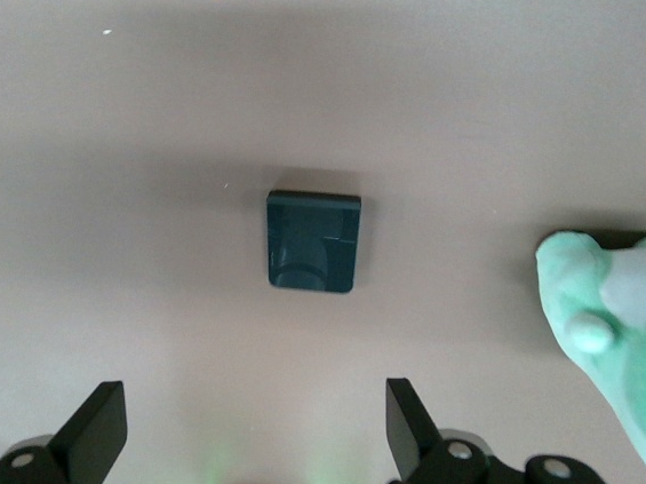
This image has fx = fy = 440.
(1) By how much should the gripper move forward to bring its tips level with the phone in centimeters? Just the number.
Solution: 18.1
(2) Please give the horizontal and the vertical move that line up the jaws with the phone. Report lengths in centimeters. Just the number. Count left and up as positive.
Solution: (-3.4, +2.8)
